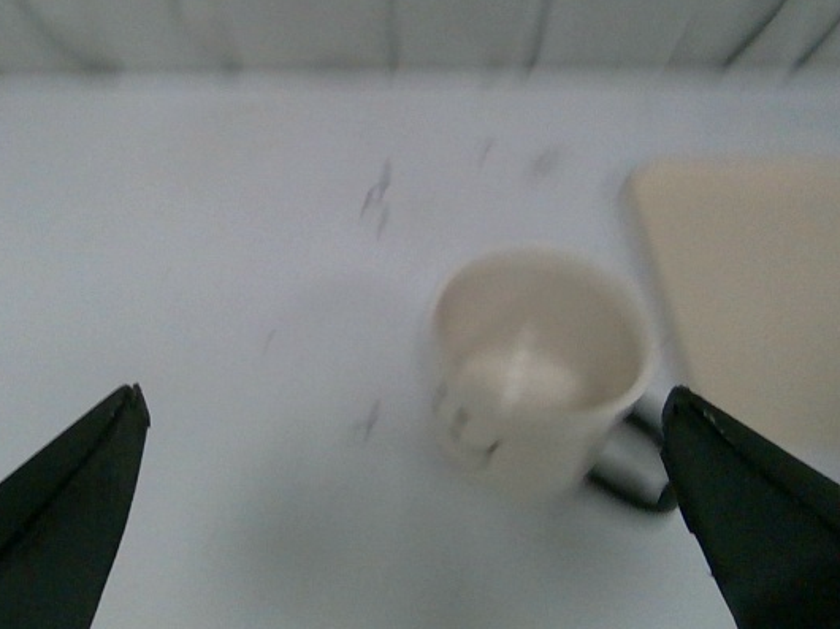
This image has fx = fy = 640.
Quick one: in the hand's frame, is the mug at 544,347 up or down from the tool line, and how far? 14.3cm down
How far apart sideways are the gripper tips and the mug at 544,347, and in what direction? 10.5cm right
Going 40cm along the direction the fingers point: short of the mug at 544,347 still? no
